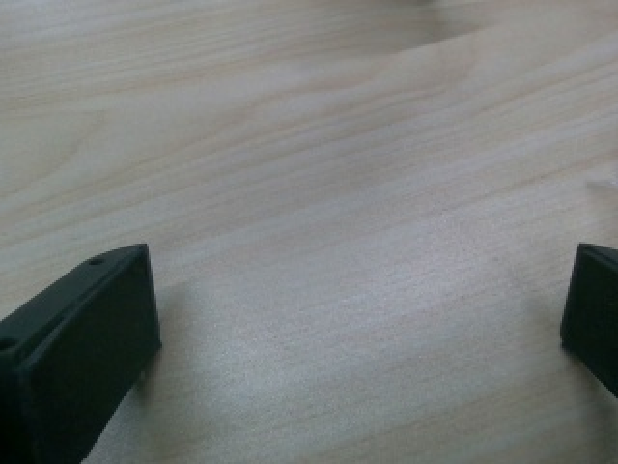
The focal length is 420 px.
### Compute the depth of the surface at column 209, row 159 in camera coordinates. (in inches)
The surface at column 209, row 159 sits about 4.9in away.

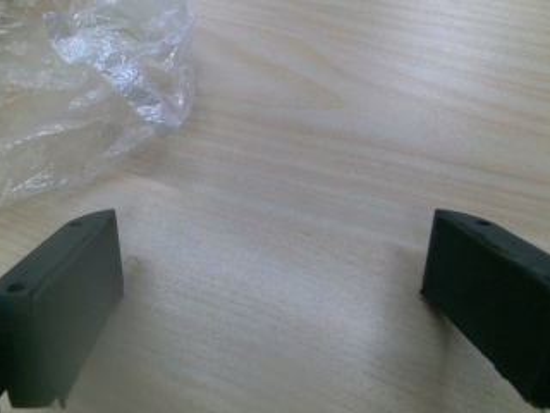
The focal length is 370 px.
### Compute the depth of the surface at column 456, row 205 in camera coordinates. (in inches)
The surface at column 456, row 205 sits about 5.7in away.

